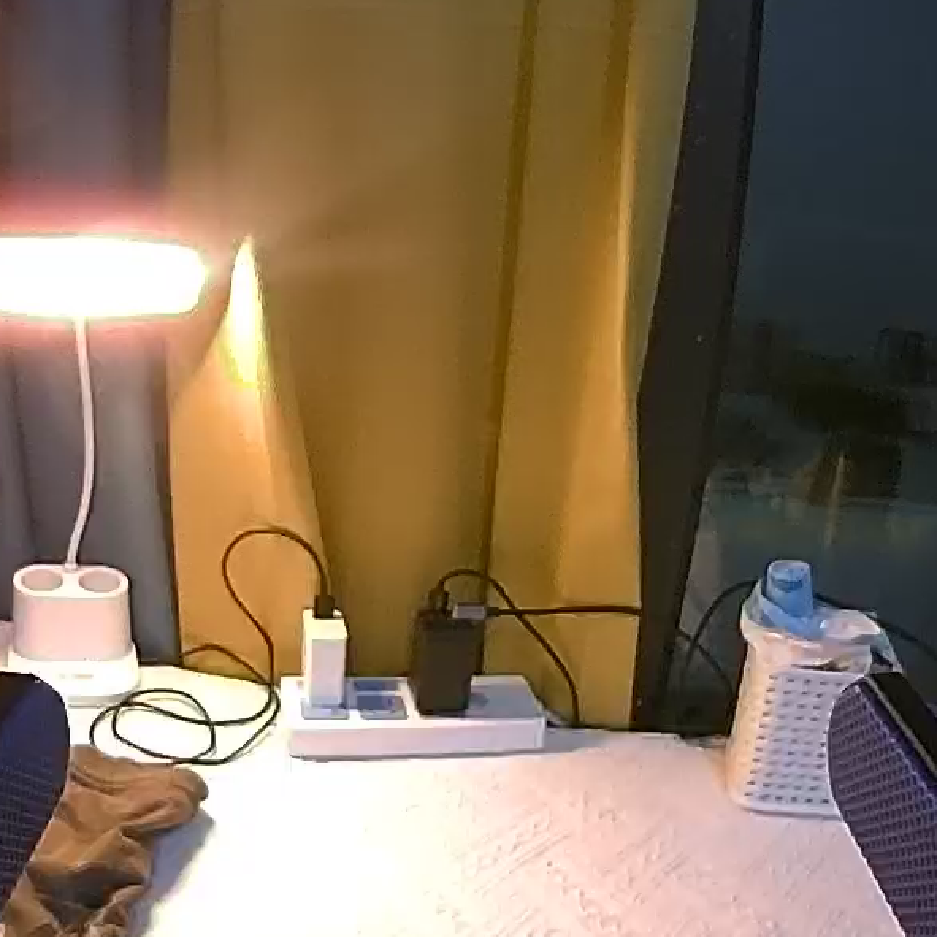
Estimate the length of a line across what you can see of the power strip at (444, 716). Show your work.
Physical span: about 18.3 cm
Opposite edges: (284, 718), (546, 716)
Span in the image = sqrt((546 - 284)^2 + (718 - 716)^2) = 262 px
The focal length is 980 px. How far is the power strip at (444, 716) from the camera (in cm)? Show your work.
Distance from the camera = focal length * physical span / span in the image = 980 * 18.3 / 262 = 68.5 cm
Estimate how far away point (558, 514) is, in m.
0.662
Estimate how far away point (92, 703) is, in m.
0.652
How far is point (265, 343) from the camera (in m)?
0.609
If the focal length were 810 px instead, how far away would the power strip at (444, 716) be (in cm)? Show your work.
Distance from the camera = focal length * physical span / span in the image = 810 * 18.3 / 262 = 56.6 cm
